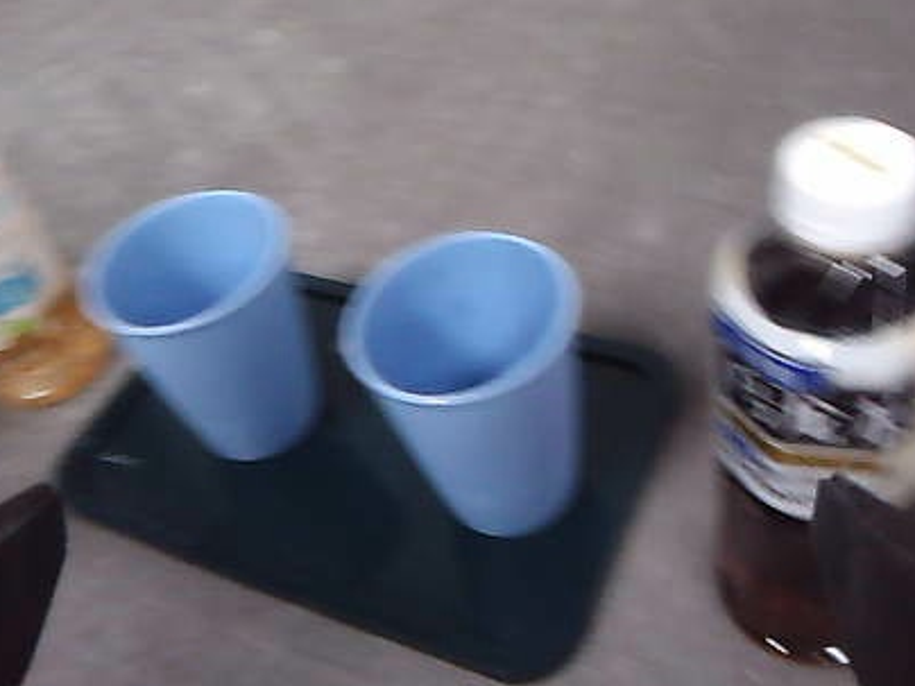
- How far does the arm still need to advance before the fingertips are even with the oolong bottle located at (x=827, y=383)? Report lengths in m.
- I'd say 0.123 m.
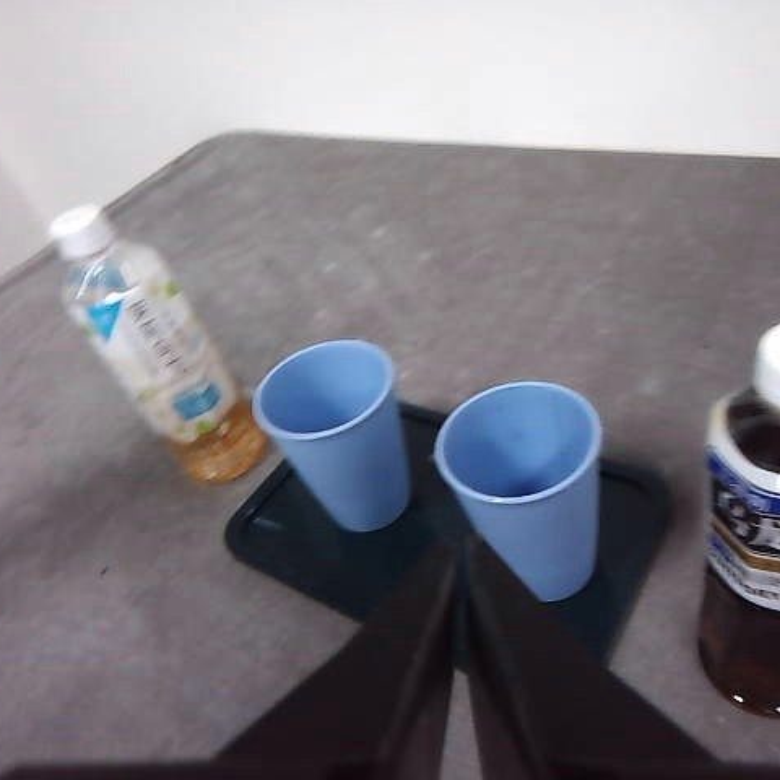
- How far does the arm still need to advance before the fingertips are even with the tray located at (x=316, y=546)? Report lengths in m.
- I'd say 0.298 m.
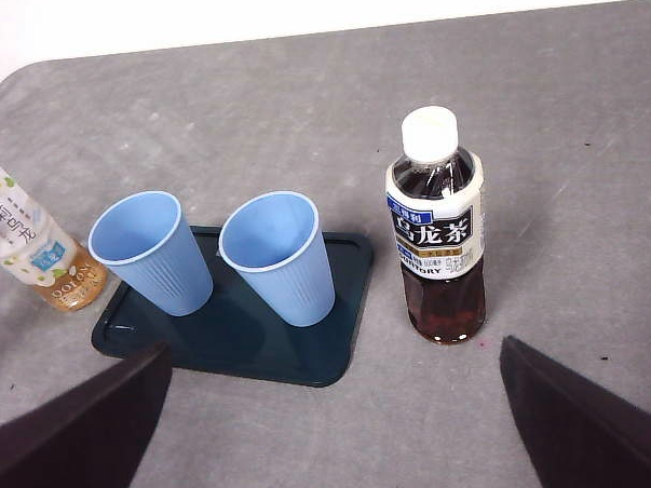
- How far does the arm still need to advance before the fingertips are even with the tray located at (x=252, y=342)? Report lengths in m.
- I'd say 0.272 m.
